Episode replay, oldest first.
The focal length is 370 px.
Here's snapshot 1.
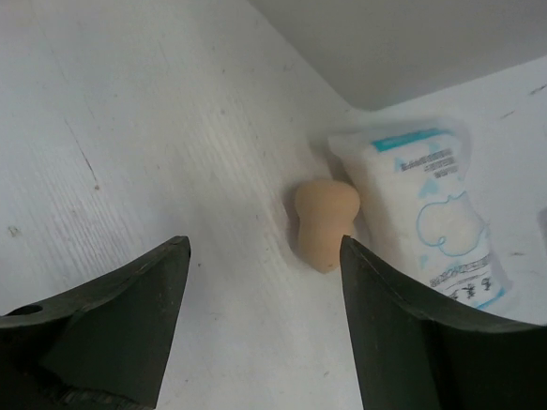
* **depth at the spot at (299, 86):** 0.230 m
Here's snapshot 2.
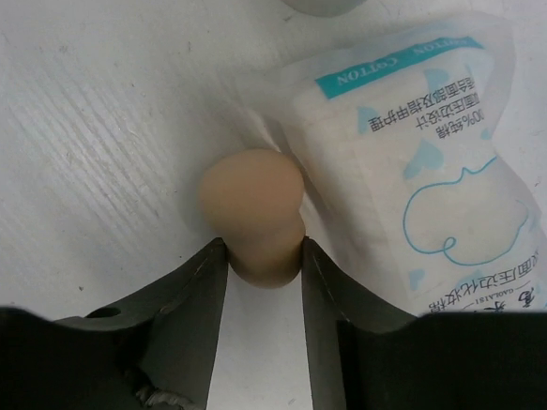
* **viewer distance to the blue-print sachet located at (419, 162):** 0.114 m
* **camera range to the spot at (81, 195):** 0.142 m
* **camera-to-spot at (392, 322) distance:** 0.068 m
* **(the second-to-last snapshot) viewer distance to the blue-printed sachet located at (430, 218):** 0.209 m
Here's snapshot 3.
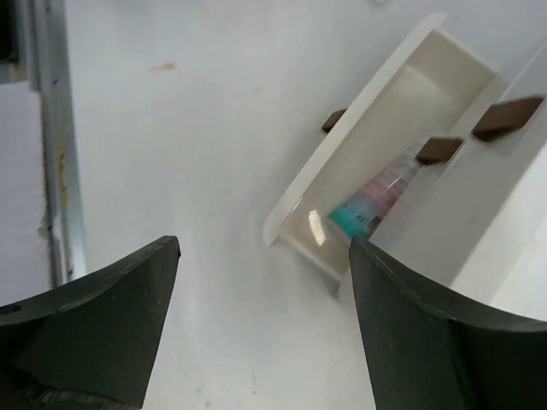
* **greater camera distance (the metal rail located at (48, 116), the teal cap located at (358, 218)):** the metal rail
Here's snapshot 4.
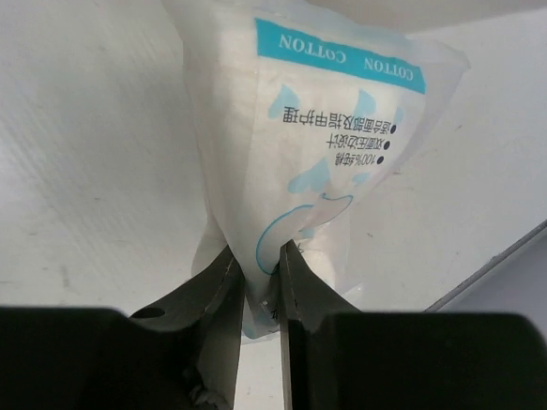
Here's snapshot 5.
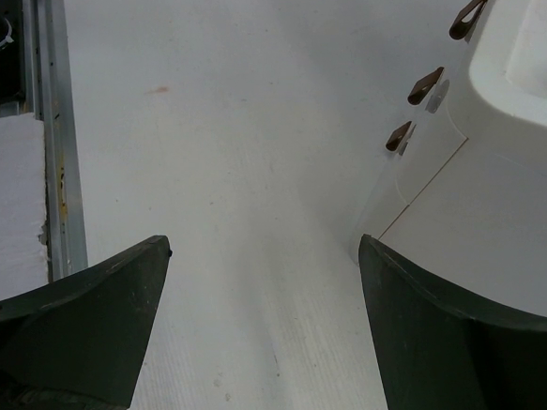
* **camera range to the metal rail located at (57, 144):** 0.435 m
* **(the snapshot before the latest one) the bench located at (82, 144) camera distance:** 0.229 m
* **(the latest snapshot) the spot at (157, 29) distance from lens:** 0.507 m
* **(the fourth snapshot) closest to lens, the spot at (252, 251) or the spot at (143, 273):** the spot at (252, 251)
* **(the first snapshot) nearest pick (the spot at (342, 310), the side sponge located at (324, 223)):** the side sponge located at (324, 223)
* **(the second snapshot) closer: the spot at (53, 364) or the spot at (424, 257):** the spot at (53, 364)
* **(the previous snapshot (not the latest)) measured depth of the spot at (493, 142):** 0.367 m
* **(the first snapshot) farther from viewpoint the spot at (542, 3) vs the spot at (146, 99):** the spot at (146, 99)
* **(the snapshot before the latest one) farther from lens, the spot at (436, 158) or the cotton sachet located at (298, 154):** the spot at (436, 158)
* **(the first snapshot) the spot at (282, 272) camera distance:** 0.235 m
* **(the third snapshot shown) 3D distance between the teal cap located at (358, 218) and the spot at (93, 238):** 0.273 m
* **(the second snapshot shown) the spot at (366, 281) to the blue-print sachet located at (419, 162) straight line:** 0.050 m
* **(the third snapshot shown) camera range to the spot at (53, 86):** 0.414 m
